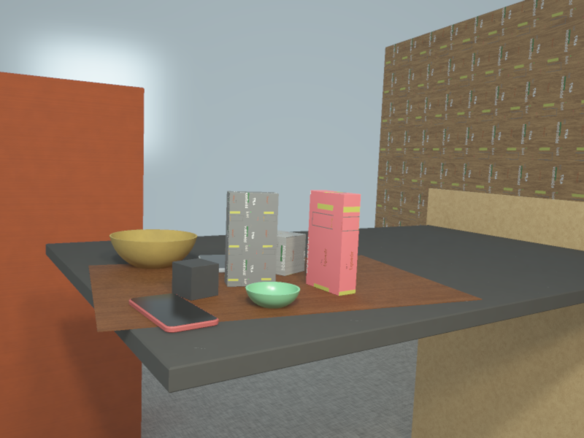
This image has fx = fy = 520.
**Question:** Let me check the distance from the box at (x=250, y=237) to the bowl at (x=272, y=290). Use mm. A rough figure will do. Answer in JSON.
**Answer:** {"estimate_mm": 115}

**Question:** Does point (x=227, y=260) or point (x=567, y=420) sit farther from the camera? Answer in JSON.
**Answer:** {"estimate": "point (x=567, y=420)"}

**Question:** in the picture how much farther away point (x=205, y=415) is than the box at (x=250, y=237)
Use mm. A rough figure will do. Answer in JSON.
**Answer:** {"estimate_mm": 1466}

**Question:** Report the depth value at the bowl at (x=272, y=290). Use mm. A rough figure will do. Answer in JSON.
**Answer:** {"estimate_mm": 841}

**Question:** Between point (x=445, y=418) and point (x=136, y=252), what's closest to the camera? Answer in JSON.
**Answer:** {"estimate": "point (x=136, y=252)"}

